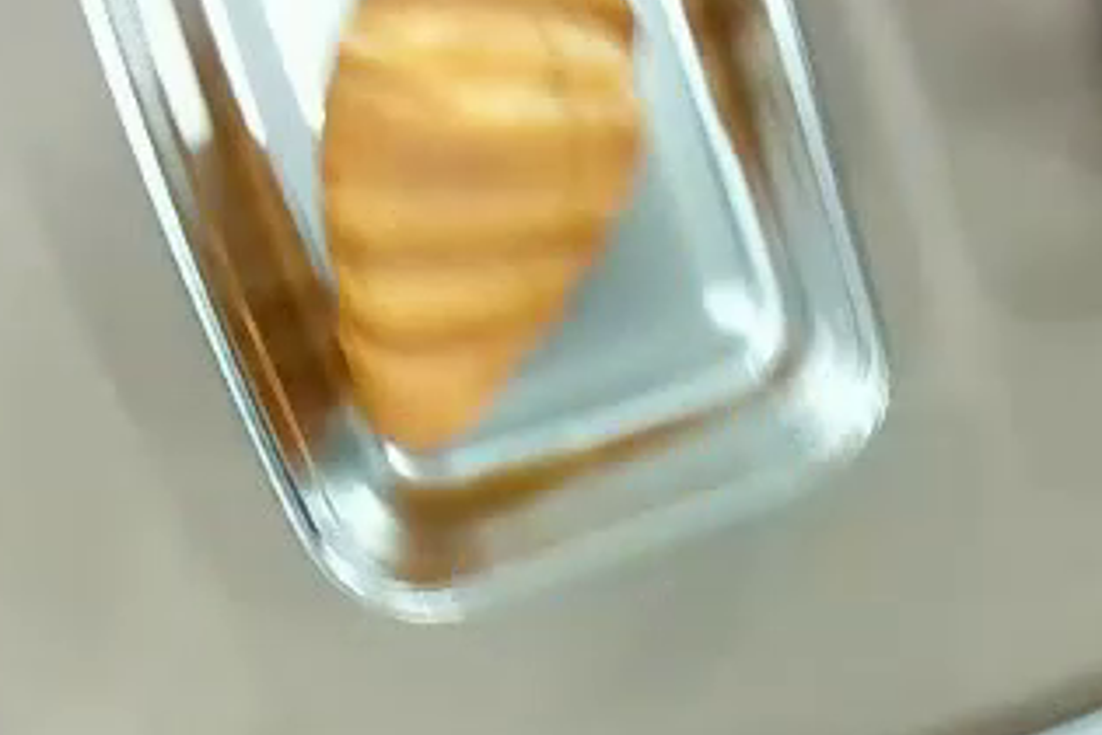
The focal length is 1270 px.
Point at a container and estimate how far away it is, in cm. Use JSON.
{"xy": [711, 372], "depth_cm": 30.3}
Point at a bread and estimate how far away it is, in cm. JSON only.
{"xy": [484, 117], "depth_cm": 24.1}
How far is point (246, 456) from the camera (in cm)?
30.5
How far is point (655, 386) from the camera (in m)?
0.303
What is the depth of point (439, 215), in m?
0.252
